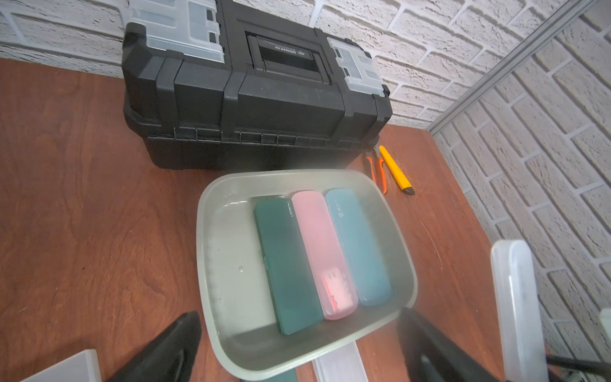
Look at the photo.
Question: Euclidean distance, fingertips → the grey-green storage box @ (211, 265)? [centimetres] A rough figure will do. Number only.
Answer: 26

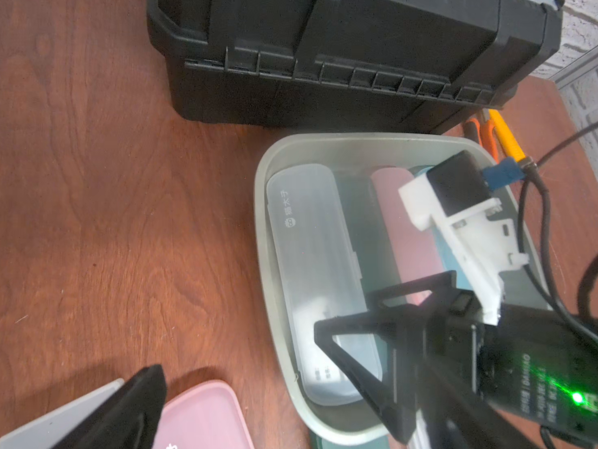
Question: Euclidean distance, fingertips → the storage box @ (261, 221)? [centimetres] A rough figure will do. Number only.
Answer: 15

